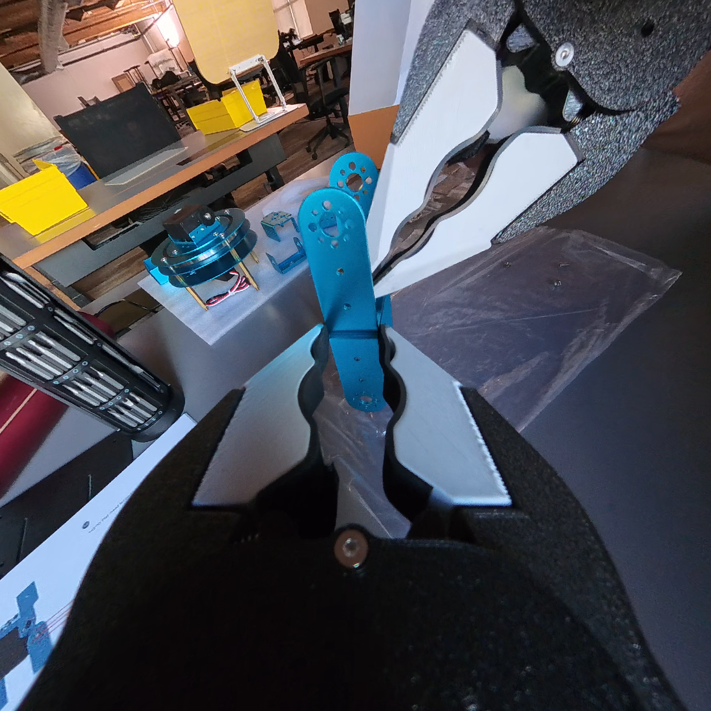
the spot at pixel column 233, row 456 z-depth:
7 cm.
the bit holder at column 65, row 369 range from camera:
21 cm.
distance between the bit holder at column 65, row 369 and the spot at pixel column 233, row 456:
22 cm.
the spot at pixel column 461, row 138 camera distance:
12 cm.
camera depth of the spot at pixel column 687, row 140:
33 cm.
